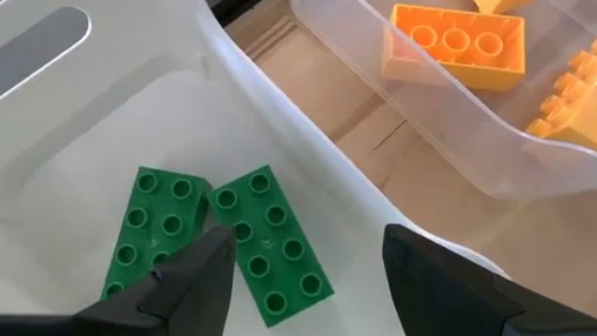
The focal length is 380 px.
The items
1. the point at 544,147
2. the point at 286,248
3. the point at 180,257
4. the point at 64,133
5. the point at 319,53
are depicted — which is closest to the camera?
the point at 180,257

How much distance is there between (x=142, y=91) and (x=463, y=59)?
16.9 centimetres

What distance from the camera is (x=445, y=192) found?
199 millimetres

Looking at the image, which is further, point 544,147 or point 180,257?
point 544,147

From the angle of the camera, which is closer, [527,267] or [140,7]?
[140,7]

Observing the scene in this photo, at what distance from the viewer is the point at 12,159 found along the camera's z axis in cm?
17.3

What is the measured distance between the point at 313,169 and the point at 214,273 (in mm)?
117

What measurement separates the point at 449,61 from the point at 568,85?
0.189 feet

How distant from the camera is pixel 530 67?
0.719 ft

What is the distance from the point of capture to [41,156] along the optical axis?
186mm

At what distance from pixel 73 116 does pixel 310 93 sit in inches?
4.86

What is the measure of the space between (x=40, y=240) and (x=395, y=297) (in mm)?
173

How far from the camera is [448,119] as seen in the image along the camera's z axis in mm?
175

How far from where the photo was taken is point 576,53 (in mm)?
222

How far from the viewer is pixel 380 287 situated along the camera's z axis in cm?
18.3

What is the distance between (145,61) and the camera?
0.195m

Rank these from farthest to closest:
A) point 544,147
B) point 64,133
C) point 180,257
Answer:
point 64,133 > point 544,147 > point 180,257

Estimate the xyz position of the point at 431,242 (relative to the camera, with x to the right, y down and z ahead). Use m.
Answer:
(0.032, 0.018, 0.092)

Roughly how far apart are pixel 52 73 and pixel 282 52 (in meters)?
0.117

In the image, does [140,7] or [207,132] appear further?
[207,132]

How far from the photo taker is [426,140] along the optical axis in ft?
0.679

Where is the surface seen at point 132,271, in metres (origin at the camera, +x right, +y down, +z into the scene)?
(-0.071, 0.044, 0.158)

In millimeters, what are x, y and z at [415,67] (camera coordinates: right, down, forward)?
(50, -43, 166)
